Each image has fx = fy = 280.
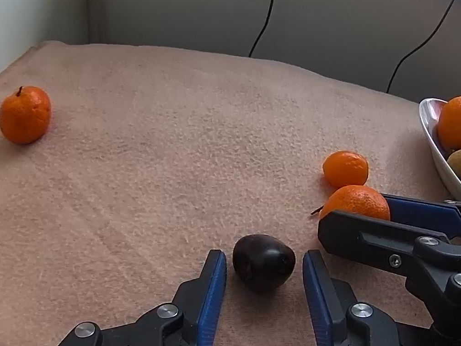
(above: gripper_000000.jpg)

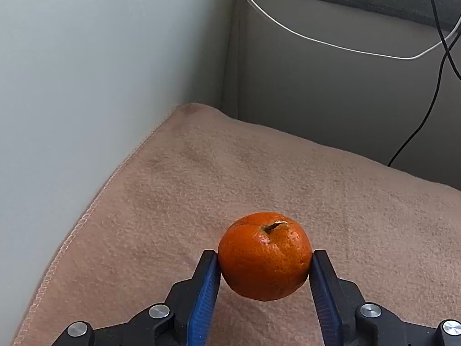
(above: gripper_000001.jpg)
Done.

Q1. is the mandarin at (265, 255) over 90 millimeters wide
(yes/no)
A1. no

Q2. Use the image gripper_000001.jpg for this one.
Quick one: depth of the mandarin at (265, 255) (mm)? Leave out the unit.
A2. 104

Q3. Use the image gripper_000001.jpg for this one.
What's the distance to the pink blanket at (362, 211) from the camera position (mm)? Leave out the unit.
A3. 198

